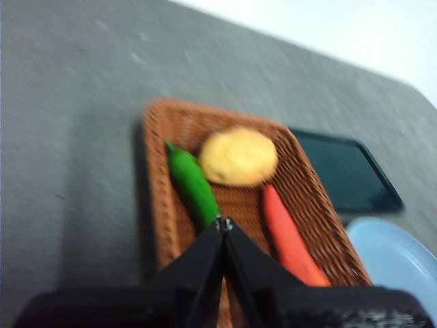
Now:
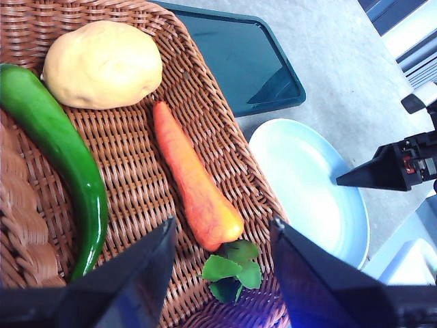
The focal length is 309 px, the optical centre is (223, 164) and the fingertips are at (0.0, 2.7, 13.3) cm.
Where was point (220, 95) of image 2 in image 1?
[321, 186]
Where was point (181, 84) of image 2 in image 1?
[289, 178]
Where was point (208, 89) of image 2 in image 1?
[311, 180]
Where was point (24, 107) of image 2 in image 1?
[184, 174]
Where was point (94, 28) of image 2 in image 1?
[237, 131]
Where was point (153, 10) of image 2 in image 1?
[273, 125]
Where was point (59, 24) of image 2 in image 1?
[212, 127]
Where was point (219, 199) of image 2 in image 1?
[315, 270]
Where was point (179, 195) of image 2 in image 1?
[278, 259]
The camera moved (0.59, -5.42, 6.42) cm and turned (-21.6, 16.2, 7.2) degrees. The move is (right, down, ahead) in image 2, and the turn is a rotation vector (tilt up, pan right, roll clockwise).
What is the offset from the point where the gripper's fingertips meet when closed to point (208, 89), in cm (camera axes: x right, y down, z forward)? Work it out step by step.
In image 1: (311, 180)
Lens distortion: small
With the camera's turn undone = (311, 180) rotated by (21.6, -16.2, -7.2) degrees = (217, 55)
Disparity in y = 55 − 89 = -34 px
Pixels from centre = 55 − 164 = -109 px
Depth = (focal length × move down − pixels from centre × move ahead) ÷ disparity = (309 × (-5.42) − (-109) × 6.42) ÷ (-34) = (-1674.78 − (-699.78)) ÷ (-34) = -975 ÷ (-34) = 28.7 cm
Right of the camera = (x − centre x) × depth ÷ focal length = (208 − 223) × 28.7 ÷ 309 = -1.4 cm
Down from the camera = (y − centre y) × depth ÷ focal length = (89 − 164) × 28.7 ÷ 309 = -7.0 cm
Offset = (right, down, depth) − fingertips = (-1.4, -7.0, 28.7) − (0.0, 2.7, 13.3) = (-1.4, -9.7, 15.4) cm
If I closed now, would that point be between the fingertips? no
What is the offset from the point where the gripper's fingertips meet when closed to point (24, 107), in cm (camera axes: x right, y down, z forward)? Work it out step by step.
In image 1: (184, 174)
Lens distortion: small
With the camera's turn undone = (184, 174) rotated by (21.6, -16.2, -7.2) degrees = (77, 60)
Disparity in x = 77 − 24 = 53 px
Pixels from centre = 77 − 223 = -146 px
Depth = (focal length × move right − pixels from centre × move ahead) ÷ disparity = (309 × 0.59 − (-146) × 6.42) ÷ 53 = (182.31 − (-937.32)) ÷ 53 = 1119.63 ÷ 53 = 21.1 cm
Right of the camera = (x − centre x) × depth ÷ focal length = (24 − 223) × 21.1 ÷ 309 = -13.6 cm
Down from the camera = (y − centre y) × depth ÷ focal length = (107 − 164) × 21.1 ÷ 309 = -3.9 cm
Offset = (right, down, depth) − fingertips = (-13.6, -3.9, 21.1) − (0.0, 2.7, 13.3) = (-13.6, -6.6, 7.8) cm
If I closed now, would that point be between the fingertips? no
